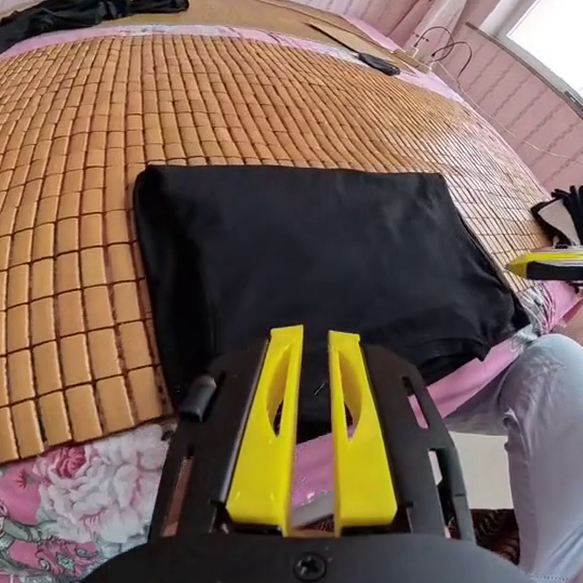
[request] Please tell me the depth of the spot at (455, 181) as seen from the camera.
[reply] 60.5cm
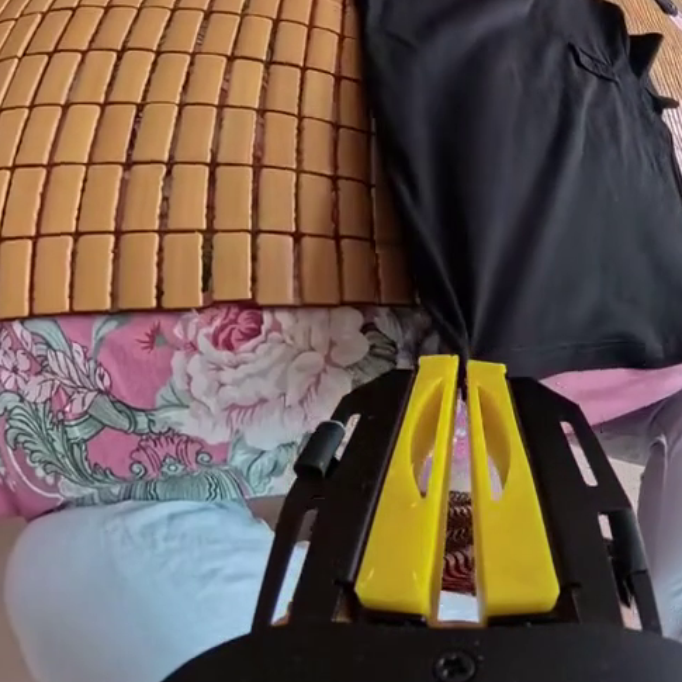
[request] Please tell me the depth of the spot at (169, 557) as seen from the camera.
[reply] 20.5cm
